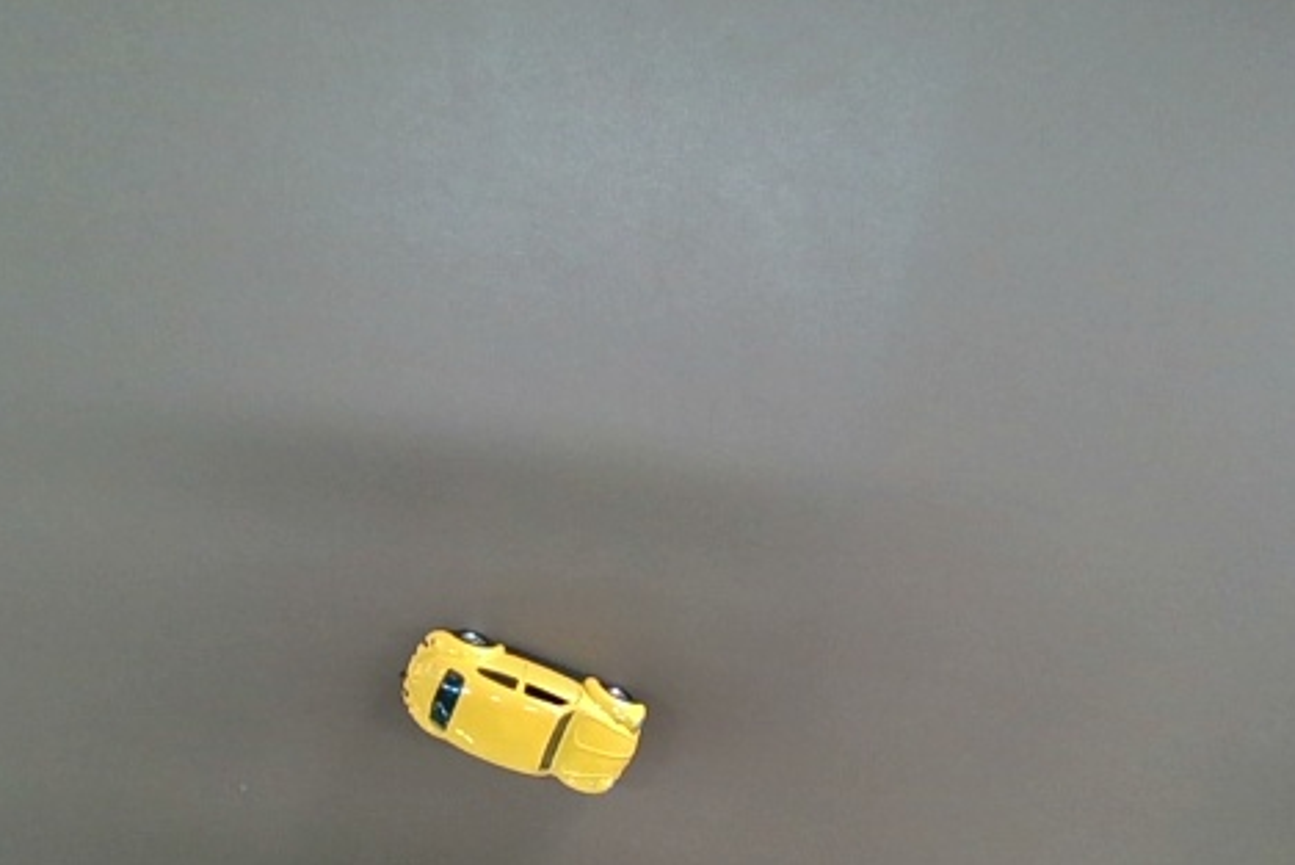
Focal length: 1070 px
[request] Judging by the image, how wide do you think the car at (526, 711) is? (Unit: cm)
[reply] It measures about 4.7 centimeters.
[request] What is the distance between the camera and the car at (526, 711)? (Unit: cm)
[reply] Close to 44.8 centimeters.
